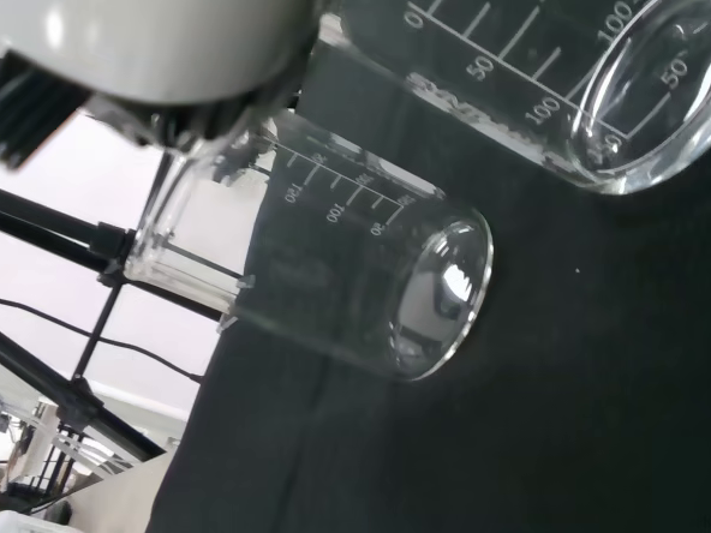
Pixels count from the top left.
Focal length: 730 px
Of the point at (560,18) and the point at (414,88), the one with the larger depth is the point at (414,88).
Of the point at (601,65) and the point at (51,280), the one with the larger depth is the point at (51,280).
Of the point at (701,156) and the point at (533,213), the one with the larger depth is the point at (533,213).
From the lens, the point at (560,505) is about 6.3 inches away.
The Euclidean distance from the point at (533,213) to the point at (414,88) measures 2.7 inches.
